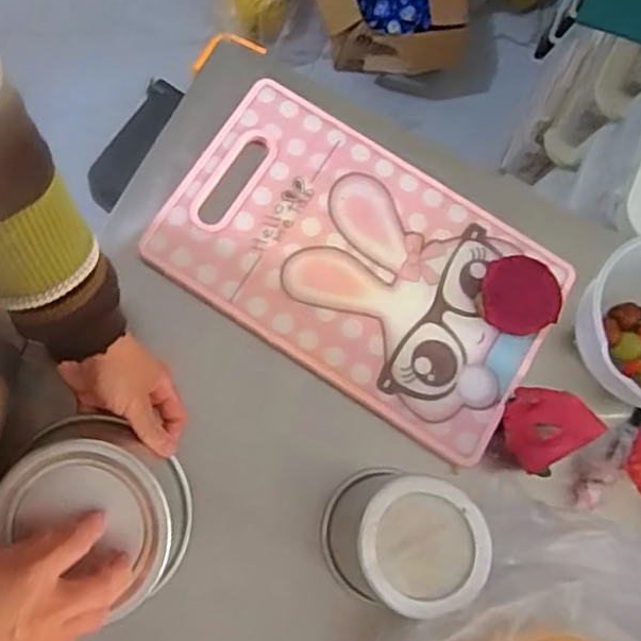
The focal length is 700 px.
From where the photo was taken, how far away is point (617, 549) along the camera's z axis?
589mm

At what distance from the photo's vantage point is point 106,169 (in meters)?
1.066

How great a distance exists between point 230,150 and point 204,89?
68mm

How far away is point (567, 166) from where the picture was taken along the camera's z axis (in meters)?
1.112

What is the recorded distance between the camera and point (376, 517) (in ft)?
1.753

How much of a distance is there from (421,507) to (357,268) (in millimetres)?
226

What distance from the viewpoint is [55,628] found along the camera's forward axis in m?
0.435

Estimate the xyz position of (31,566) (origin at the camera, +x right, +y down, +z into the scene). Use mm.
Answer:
(-184, 155, 431)

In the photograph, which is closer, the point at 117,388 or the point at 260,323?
the point at 117,388

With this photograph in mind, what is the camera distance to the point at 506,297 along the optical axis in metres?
0.673

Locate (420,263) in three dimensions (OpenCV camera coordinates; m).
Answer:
(0.090, -0.055, 0.677)

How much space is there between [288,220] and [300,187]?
3.5 centimetres

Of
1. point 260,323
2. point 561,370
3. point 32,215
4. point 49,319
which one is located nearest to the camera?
point 32,215

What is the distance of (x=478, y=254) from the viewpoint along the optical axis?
0.687 meters

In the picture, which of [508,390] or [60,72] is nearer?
[508,390]

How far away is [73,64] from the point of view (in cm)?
135.2

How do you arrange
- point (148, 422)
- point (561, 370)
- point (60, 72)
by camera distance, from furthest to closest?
point (60, 72)
point (561, 370)
point (148, 422)

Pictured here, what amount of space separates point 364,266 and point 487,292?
11.6 cm

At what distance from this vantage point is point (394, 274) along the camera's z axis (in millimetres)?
668

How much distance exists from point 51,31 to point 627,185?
45.22 inches

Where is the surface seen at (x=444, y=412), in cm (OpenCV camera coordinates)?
(10.6, 8.1, 64.9)

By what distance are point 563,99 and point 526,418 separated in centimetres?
66.1

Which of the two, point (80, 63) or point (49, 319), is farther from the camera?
point (80, 63)
